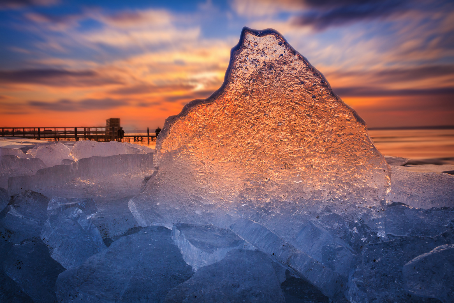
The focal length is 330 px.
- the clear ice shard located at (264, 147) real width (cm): 58.0
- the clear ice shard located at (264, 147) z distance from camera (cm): 76.8
